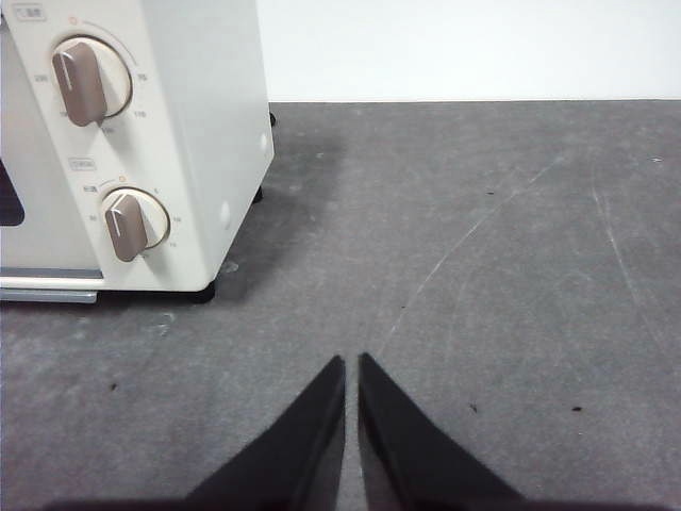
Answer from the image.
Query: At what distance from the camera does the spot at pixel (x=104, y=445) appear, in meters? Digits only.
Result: 0.236
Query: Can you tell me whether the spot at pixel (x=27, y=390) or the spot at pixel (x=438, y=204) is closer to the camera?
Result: spot at pixel (x=27, y=390)
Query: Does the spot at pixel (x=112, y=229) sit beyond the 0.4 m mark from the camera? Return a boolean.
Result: false
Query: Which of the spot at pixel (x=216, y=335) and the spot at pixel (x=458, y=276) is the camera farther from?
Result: spot at pixel (x=458, y=276)
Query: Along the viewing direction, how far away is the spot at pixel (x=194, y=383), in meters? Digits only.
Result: 0.267
